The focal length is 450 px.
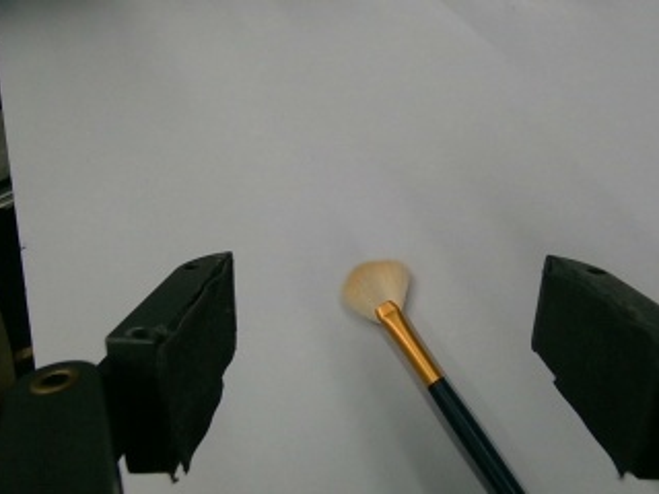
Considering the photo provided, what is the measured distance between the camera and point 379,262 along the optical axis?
184 millimetres

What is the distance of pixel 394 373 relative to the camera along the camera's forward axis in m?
0.166

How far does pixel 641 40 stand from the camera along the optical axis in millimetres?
221

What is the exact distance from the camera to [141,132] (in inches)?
10.30

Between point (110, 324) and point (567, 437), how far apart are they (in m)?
0.188

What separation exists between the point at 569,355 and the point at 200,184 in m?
0.192

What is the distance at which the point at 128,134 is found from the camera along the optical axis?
0.262 m

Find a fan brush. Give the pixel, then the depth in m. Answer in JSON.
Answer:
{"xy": [410, 342], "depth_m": 0.165}

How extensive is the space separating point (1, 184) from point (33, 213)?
1165 mm

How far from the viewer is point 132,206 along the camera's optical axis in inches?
9.22

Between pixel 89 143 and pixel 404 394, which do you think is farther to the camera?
pixel 89 143

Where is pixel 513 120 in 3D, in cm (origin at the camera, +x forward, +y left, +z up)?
(21.2, -8.9, 6.1)

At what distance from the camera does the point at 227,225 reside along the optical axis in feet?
0.707

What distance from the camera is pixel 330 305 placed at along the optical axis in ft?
0.605

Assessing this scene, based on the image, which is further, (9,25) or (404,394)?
(9,25)

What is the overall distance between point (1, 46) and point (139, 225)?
9.04 inches

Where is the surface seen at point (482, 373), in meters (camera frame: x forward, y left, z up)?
(0.159, -0.055, -0.046)
